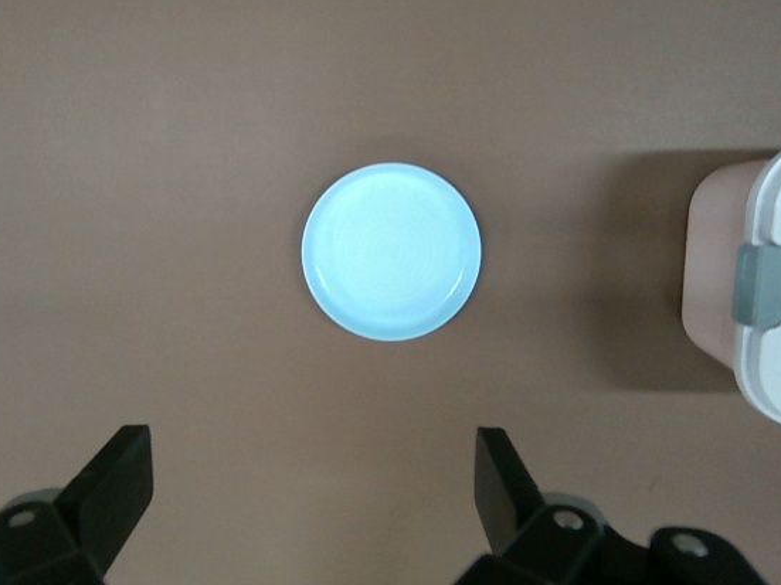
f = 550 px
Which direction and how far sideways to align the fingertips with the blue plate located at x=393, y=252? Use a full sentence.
The off-center distance of the blue plate from the gripper centerline is 5.8 centimetres to the right.
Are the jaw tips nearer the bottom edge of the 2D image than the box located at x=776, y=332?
Yes.
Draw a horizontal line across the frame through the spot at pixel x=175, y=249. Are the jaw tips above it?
No.
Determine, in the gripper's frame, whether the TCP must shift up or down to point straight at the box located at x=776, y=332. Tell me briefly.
Move the gripper down.
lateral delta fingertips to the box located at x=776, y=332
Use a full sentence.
The left/right displacement of the box relative to the tool tip is 34.5 centimetres to the right.
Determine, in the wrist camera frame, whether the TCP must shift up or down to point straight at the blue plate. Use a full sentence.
To point straight at the blue plate, the robot's hand shifts in its camera picture up.
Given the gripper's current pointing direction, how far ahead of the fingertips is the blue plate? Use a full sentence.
In the pointing direction, the distance still to close between the jaws and the blue plate is 42.4 centimetres.
